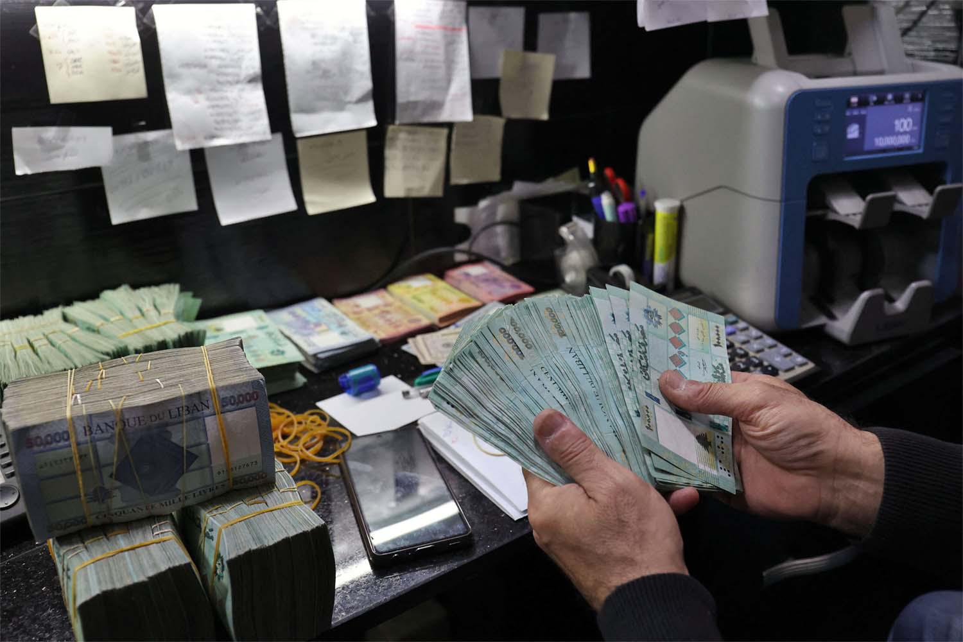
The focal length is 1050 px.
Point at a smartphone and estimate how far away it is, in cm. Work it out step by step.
Position in the image: (400, 497)
Edges: (366, 435), (433, 551)
Size in pixels = √((433 - 366)² + (551 - 435)²) = 134 px
Physical size ≈ 10.8 cm
Distance = focal length · physical size / size in pixels = 1050 · 10.8 / 134 = 84.6 cm
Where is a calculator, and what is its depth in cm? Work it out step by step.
Position in the image: (751, 341)
Edges: (676, 290), (803, 376)
Size in pixels = √((803 - 676)² + (376 - 290)²) = 153 px
Physical size ≈ 15.0 cm
Distance = focal length · physical size / size in pixels = 1050 · 15.0 / 153 = 102.9 cm
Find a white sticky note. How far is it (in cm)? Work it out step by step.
Position in the image: (377, 408)
Edges: (319, 407), (431, 403)
Size in pixels = √((431 - 319)² + (407 - 403)²) = 112 px
Physical size ≈ 10.4 cm
Distance = focal length · physical size / size in pixels = 1050 · 10.4 / 112 = 97.5 cm
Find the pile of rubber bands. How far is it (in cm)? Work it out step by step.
Position in the image: (306, 440)
Edges: (269, 406), (335, 463)
Size in pixels = √((335 - 269)² + (463 - 406)²) = 87 px
Physical size ≈ 7.8 cm
Distance = focal length · physical size / size in pixels = 1050 · 7.8 / 87 = 94.1 cm
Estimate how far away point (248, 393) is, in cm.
72.9
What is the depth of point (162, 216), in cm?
104.2
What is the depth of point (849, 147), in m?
1.04
